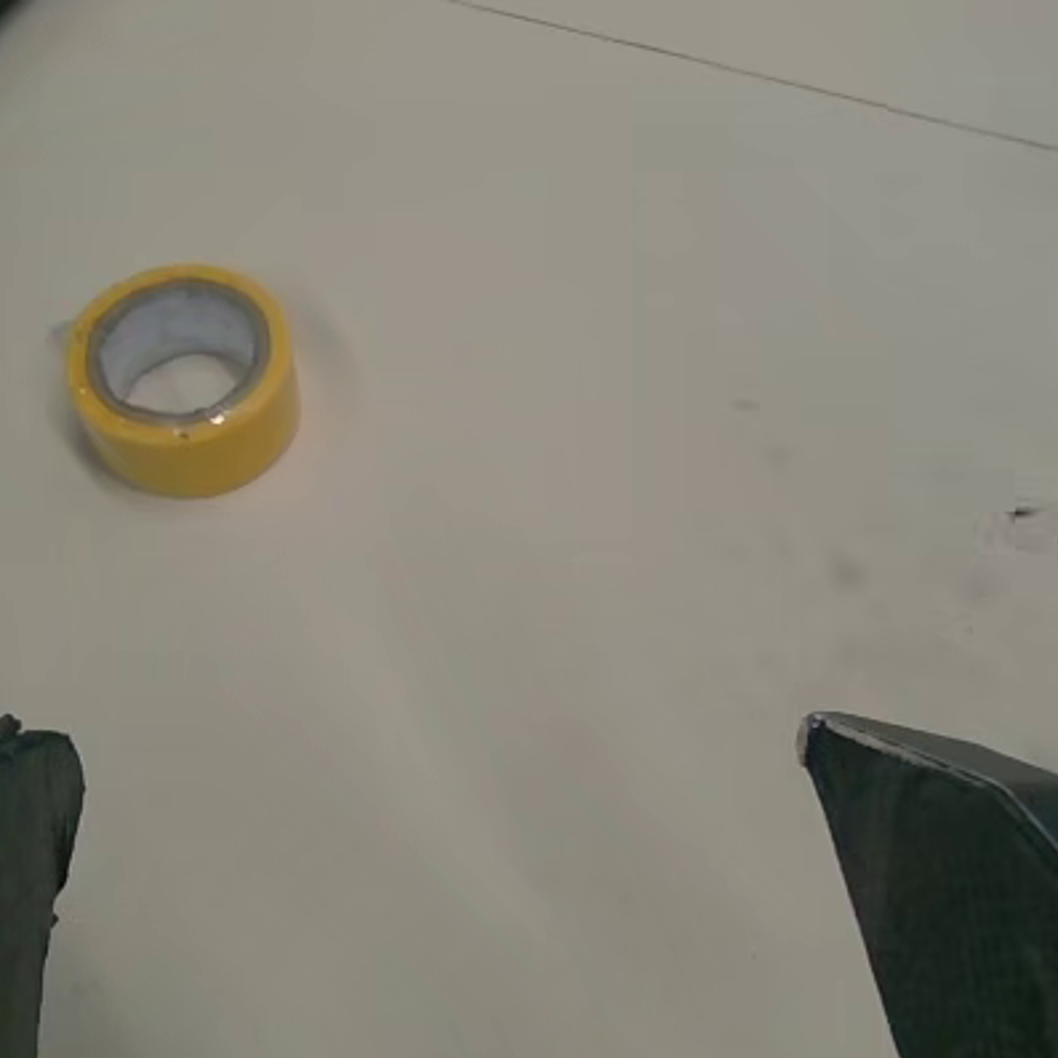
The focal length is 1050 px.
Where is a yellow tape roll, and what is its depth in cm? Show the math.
Position in the image: (171, 313)
Edge pixels: (73, 395), (295, 367)
Size in the image = √((295 − 73)² + (395 − 367)²) = 224 px
Physical size ≈ 4.2 cm
Depth = focal length × physical size ÷ size in the image = 1050 × 4.2 ÷ 224 = 19.7 cm
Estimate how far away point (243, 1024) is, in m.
0.152
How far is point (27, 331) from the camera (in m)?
0.223
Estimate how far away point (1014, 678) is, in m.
0.184
